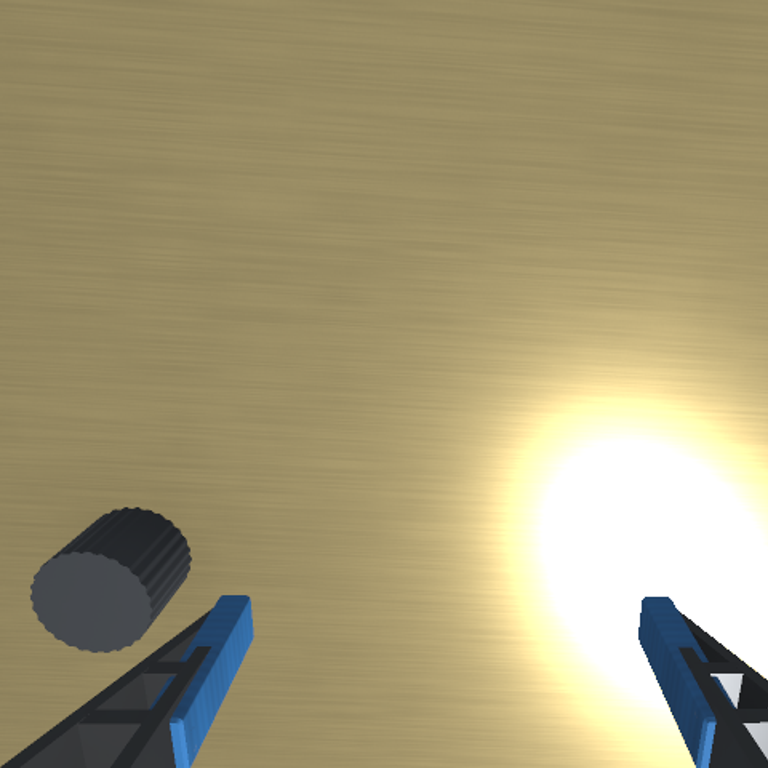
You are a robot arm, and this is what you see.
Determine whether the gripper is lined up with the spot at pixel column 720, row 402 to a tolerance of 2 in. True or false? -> false
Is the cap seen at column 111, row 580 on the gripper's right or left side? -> left
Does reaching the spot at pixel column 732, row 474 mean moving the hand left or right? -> right
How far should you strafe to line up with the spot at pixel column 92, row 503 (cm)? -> 14.1 left
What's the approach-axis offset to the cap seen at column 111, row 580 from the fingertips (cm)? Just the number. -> 7.7
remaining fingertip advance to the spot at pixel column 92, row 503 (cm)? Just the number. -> 10.8
